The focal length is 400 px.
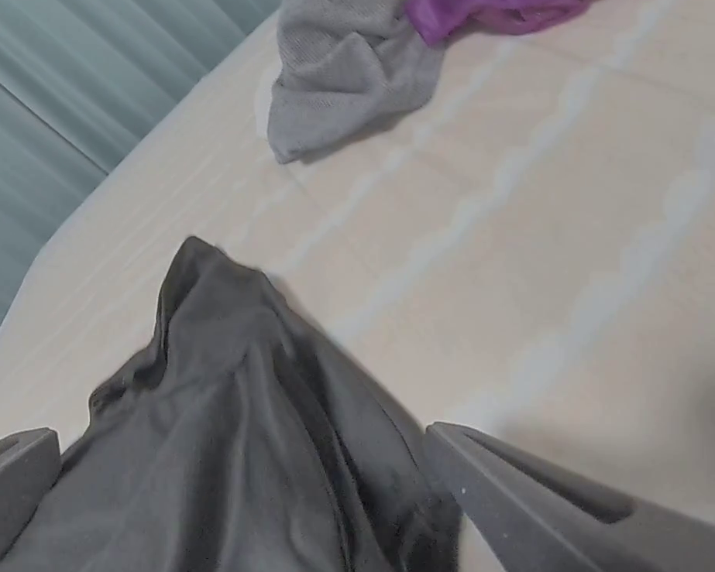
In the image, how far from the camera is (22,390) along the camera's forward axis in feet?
1.34

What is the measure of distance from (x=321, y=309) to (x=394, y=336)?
0.05 meters

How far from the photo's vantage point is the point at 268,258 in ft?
0.88

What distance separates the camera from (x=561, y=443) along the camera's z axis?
0.12 m

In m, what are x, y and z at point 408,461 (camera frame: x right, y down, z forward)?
(0.019, 0.060, 0.138)

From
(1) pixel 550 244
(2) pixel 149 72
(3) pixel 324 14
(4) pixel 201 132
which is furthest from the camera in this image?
(2) pixel 149 72

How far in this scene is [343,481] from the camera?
14.4 cm

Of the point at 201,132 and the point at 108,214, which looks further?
the point at 108,214

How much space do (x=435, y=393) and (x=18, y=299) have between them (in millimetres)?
1172

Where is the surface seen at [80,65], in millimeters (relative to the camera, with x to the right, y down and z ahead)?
(-949, -791, 1057)

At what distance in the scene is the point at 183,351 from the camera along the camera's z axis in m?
0.24

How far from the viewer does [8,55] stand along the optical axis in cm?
91.2

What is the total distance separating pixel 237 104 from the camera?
22.27 inches

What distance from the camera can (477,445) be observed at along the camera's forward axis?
0.09 m

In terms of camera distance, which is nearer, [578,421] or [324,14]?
[578,421]

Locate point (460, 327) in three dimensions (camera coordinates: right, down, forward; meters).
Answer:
(0.042, 0.017, 0.168)

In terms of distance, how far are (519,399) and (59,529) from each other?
0.946 ft

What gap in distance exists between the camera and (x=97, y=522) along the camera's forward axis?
0.20m

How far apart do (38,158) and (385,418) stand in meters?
1.70

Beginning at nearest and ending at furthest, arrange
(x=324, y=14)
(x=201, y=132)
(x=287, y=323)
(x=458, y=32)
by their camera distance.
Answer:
1. (x=287, y=323)
2. (x=324, y=14)
3. (x=458, y=32)
4. (x=201, y=132)

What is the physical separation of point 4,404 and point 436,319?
617mm

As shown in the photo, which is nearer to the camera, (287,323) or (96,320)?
(287,323)

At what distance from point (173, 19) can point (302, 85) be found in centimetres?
124.9
